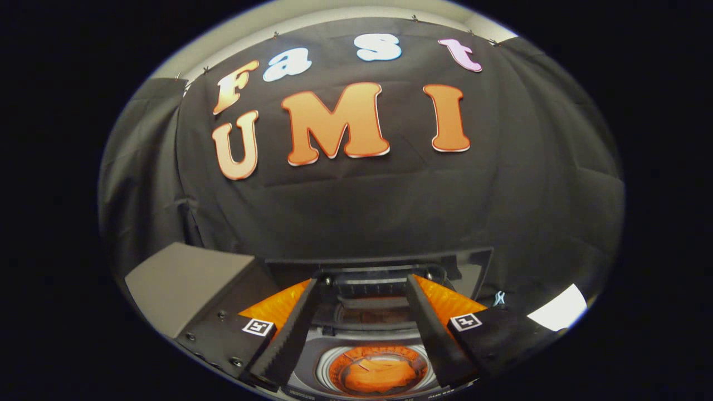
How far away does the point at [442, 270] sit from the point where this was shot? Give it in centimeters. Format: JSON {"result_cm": 23.8}
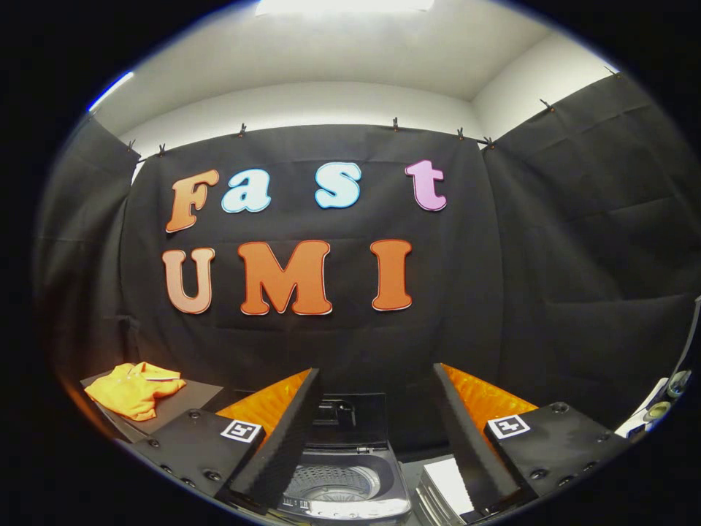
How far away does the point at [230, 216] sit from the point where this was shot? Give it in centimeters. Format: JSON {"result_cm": 90.4}
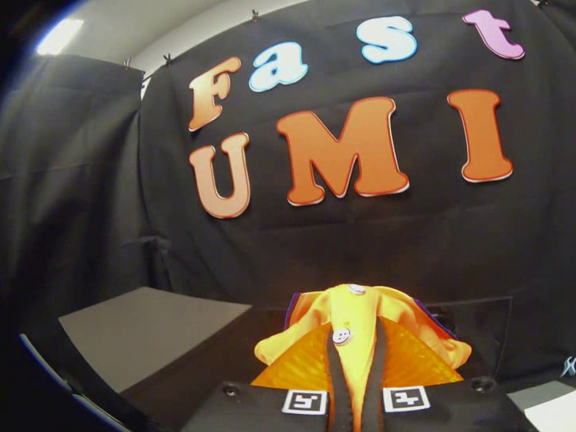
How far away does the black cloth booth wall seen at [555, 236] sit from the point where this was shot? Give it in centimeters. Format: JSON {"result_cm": 45.0}
